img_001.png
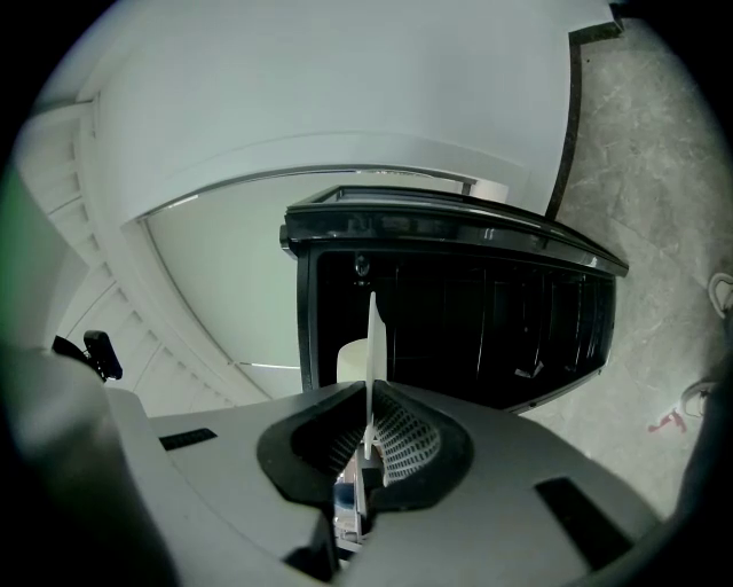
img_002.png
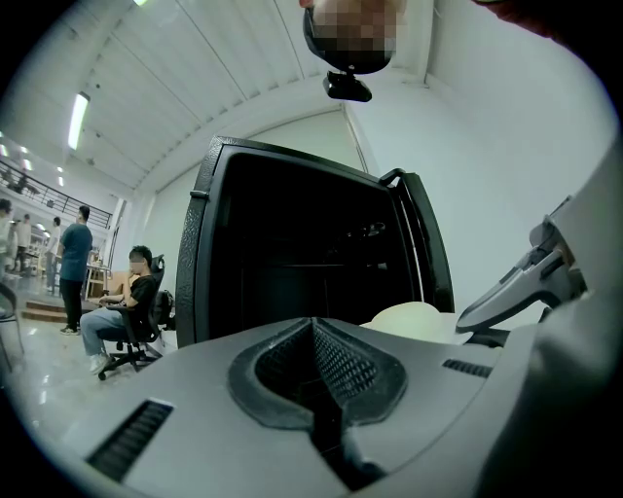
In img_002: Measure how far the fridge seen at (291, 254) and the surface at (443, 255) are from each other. Around 406mm.
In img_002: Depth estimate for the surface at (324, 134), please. Estimated at 1294mm.
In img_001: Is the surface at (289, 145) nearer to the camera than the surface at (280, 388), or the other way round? It's the surface at (289, 145).
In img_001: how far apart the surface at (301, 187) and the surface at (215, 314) My estimate is 1407mm.
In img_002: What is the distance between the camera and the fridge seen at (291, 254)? About 484mm from the camera.
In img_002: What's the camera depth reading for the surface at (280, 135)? The depth is 1447mm.
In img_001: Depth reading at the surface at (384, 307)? Around 574mm.
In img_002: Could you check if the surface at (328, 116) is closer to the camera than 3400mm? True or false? True.
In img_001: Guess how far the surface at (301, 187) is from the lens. 782mm.
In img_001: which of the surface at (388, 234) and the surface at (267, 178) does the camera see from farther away The farther one is the surface at (267, 178).
